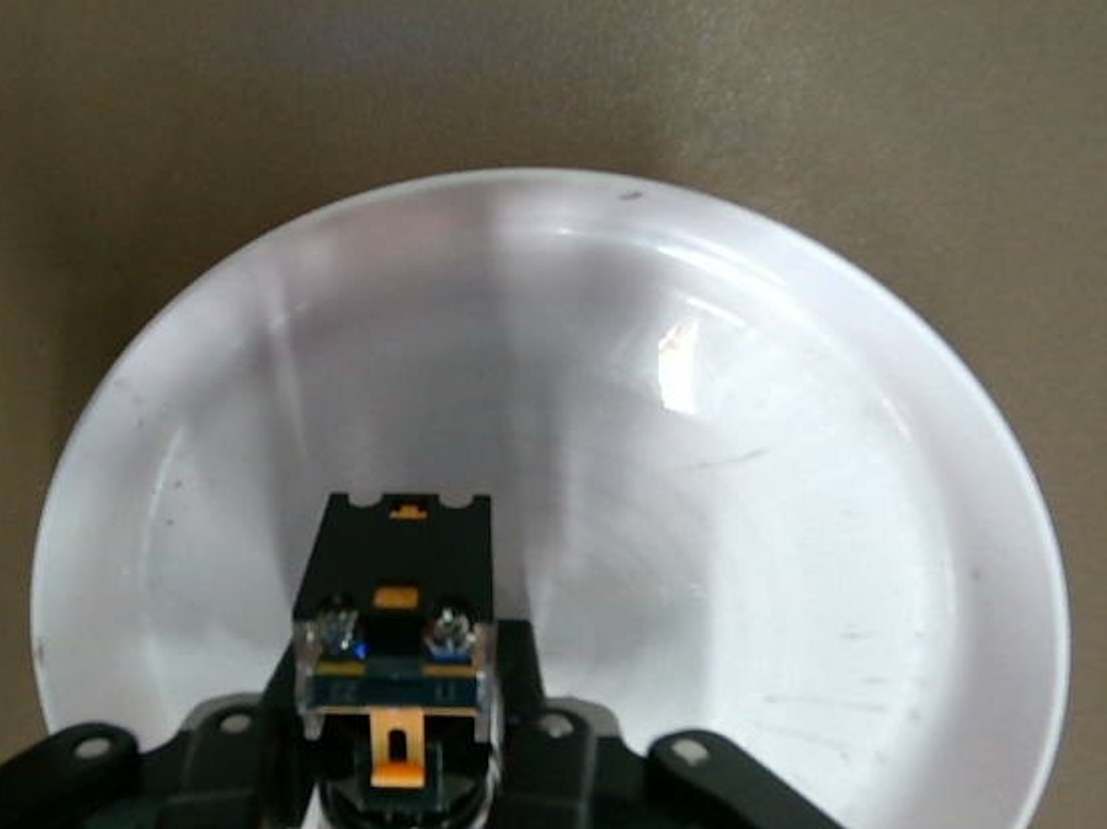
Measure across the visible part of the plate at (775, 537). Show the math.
Actual size ≈ 16.6 cm
Edge pixels: (83, 415), (1058, 564)
Size in the image = √((1058 − 83)² + (564 − 415)²) = 986 px
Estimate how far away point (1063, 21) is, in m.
0.124
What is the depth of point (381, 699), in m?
0.110
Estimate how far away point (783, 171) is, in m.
0.133
